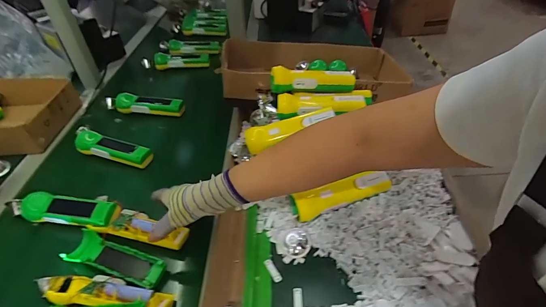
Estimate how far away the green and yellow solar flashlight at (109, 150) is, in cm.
67.7
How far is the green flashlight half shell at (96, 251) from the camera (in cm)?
47.9
